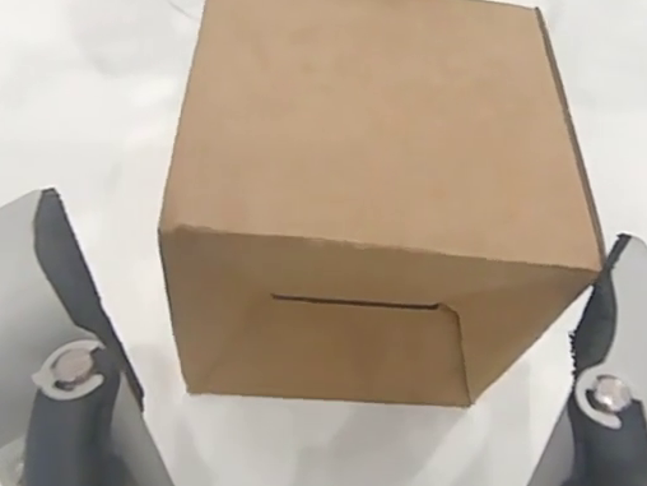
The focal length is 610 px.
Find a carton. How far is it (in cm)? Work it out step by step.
Pixel: (372, 147)
Edges: (168, 169), (601, 237)
Size in pixels = √((601 − 168)² + (237 − 169)²) = 438 px
Real size ≈ 7.9 cm
Distance from the camera = focal length × real size ÷ size in pixels = 610 × 7.9 ÷ 438 = 11.0 cm
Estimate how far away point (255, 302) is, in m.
0.121
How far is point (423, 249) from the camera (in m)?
0.103
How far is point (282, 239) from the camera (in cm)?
10.4
